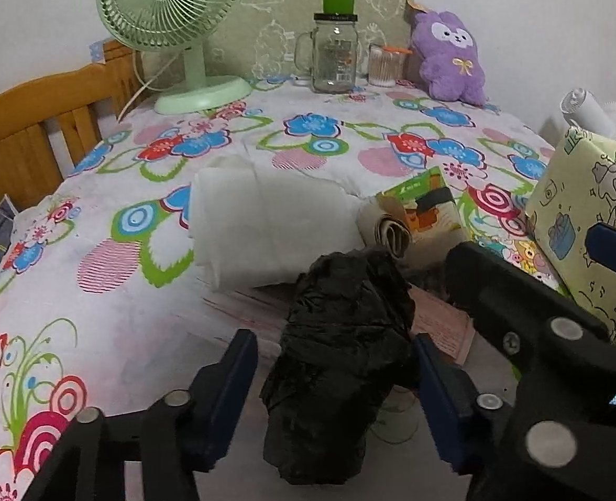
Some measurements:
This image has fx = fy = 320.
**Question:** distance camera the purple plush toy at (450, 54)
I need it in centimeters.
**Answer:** Roughly 46.1 centimeters.

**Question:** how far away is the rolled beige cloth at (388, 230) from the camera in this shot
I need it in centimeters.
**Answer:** Estimated at 15.4 centimeters.

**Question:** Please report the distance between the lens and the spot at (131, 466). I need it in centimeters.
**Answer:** Approximately 10.9 centimeters.

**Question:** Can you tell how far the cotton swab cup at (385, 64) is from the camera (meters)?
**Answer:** Close to 0.513 meters.

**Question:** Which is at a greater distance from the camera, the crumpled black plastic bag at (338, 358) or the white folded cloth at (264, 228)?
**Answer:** The white folded cloth sits farther back.

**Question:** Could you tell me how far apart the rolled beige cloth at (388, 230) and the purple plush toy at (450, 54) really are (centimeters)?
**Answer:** 50.8 centimeters or so.

